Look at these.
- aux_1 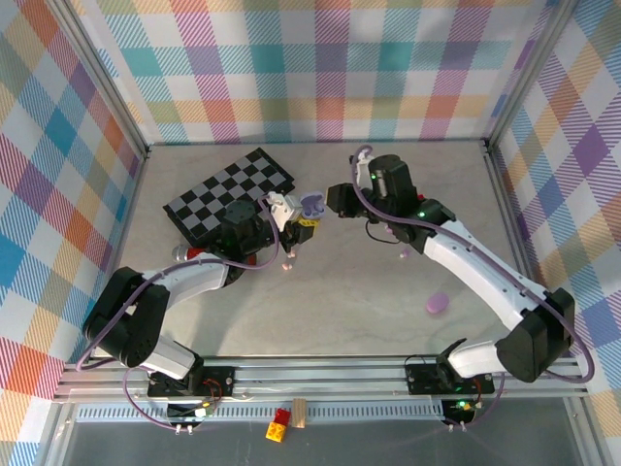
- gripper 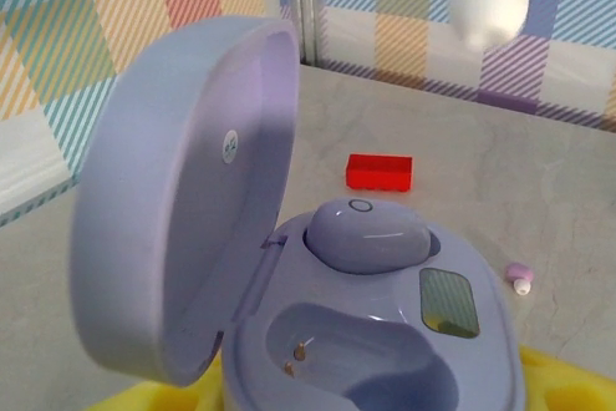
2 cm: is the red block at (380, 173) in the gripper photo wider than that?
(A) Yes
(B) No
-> A
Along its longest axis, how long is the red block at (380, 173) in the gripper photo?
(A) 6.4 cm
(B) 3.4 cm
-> A
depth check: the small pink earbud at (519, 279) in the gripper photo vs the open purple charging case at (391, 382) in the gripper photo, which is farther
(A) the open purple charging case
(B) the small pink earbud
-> B
